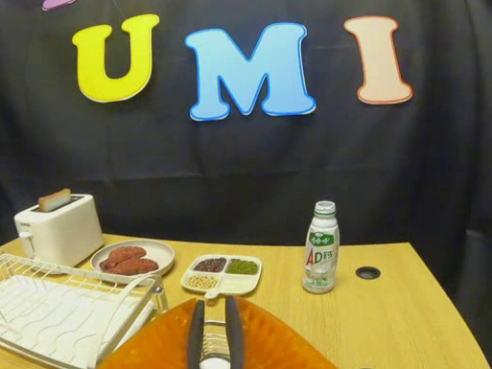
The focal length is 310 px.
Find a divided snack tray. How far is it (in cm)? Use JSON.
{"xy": [233, 285], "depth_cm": 56.9}
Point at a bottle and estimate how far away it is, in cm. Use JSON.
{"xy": [322, 232], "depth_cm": 49.8}
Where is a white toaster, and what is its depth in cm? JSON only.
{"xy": [58, 234], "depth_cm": 62.5}
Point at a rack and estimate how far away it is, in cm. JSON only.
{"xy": [45, 309], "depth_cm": 46.2}
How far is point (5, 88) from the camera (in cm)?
86.0
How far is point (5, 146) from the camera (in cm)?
91.8
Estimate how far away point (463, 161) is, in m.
0.664
